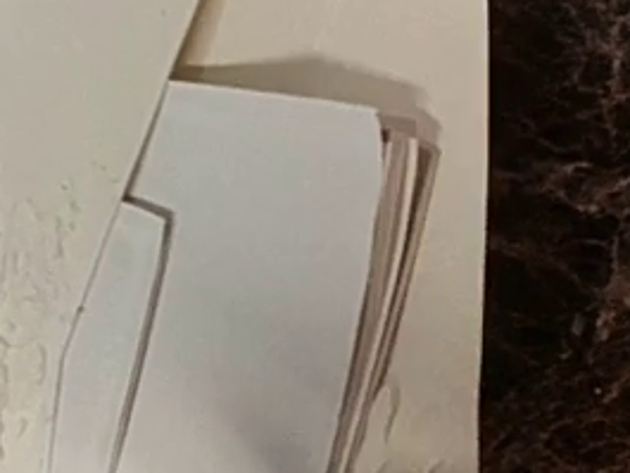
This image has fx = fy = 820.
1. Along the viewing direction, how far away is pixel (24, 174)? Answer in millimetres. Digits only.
138
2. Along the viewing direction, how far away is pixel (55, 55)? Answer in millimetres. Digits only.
134
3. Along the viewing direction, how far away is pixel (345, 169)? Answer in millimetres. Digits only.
119
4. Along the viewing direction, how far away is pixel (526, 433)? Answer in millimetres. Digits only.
124
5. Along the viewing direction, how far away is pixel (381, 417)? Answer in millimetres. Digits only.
123
